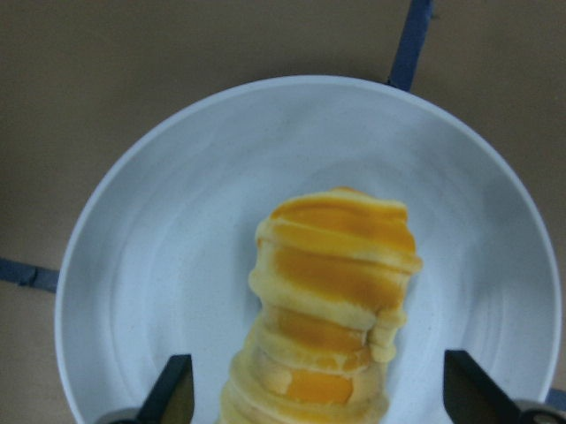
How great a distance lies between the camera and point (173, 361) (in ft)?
0.423

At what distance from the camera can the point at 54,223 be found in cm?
18.0

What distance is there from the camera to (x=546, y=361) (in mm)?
166

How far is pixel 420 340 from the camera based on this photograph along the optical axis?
18.7 centimetres

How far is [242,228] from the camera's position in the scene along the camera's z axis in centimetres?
17.9

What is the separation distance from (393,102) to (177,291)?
119mm

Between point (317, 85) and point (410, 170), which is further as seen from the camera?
point (410, 170)

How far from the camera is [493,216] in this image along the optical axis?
0.173 metres

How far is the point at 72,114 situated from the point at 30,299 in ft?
0.278

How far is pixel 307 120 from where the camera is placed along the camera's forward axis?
0.538ft

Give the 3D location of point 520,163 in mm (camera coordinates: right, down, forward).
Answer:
(103, -21, 179)

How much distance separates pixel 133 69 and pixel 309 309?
0.400ft

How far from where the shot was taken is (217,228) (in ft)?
0.586

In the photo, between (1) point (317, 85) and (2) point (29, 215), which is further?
(2) point (29, 215)

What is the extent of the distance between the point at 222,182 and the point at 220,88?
0.040 metres

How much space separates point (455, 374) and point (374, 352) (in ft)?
0.088

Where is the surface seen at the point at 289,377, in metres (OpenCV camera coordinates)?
(0.002, 0.055, 0.137)

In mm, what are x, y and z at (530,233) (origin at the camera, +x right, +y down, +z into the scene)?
(99, 9, 166)

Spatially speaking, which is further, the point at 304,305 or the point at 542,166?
the point at 542,166

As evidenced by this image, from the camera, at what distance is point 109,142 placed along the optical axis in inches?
6.92

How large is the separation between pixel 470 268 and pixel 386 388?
0.068 metres
